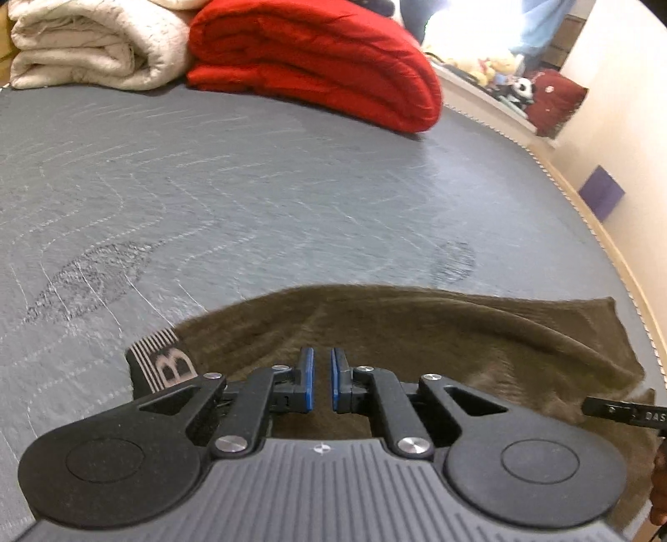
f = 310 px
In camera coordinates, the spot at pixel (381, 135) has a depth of 26 inches.
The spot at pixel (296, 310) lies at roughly 10 inches from the camera.
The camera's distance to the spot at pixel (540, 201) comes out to 33 inches.
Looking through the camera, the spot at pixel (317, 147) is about 20 inches away.
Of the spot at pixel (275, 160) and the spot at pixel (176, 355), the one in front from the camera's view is the spot at pixel (176, 355).
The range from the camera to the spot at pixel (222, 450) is 2 inches.
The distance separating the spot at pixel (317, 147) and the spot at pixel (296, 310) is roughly 14 inches.
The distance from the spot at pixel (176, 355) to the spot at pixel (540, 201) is 42 inches.
